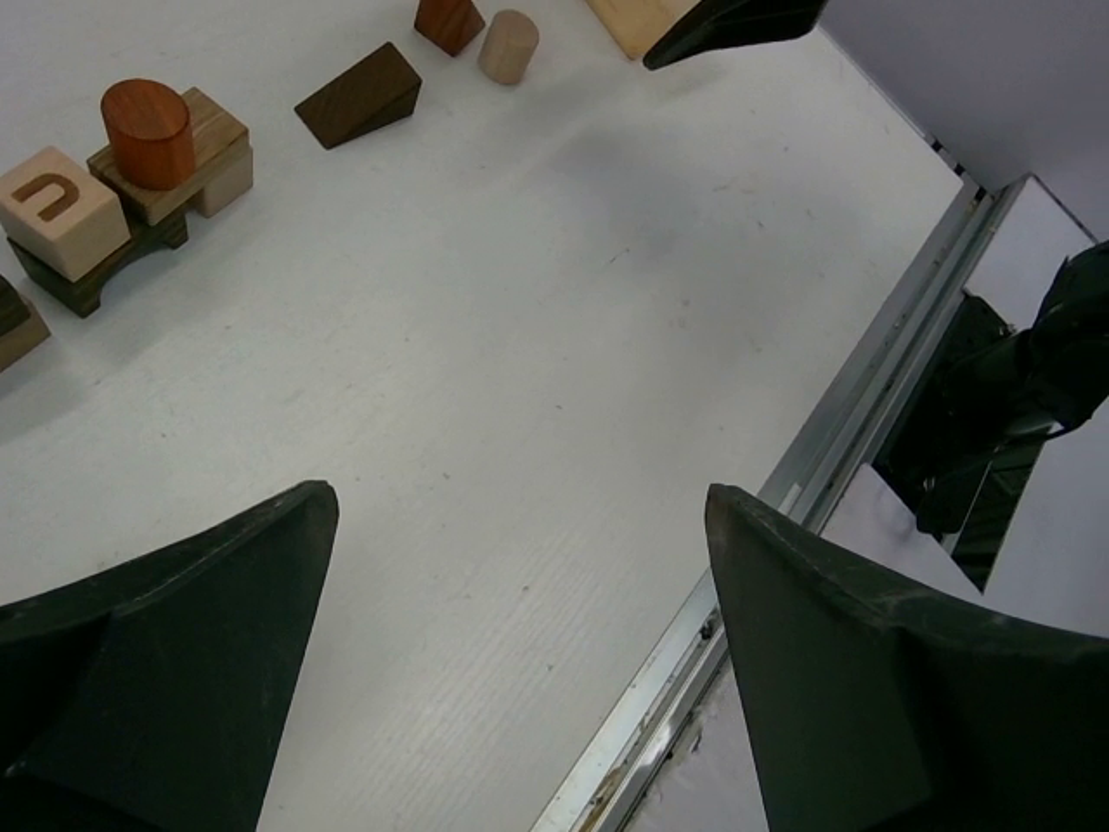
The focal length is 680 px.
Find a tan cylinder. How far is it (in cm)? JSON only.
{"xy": [510, 44], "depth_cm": 39.6}
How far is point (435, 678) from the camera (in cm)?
29.7
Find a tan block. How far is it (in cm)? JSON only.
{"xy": [63, 215], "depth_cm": 24.2}
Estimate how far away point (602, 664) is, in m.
0.328
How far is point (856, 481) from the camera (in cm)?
42.2
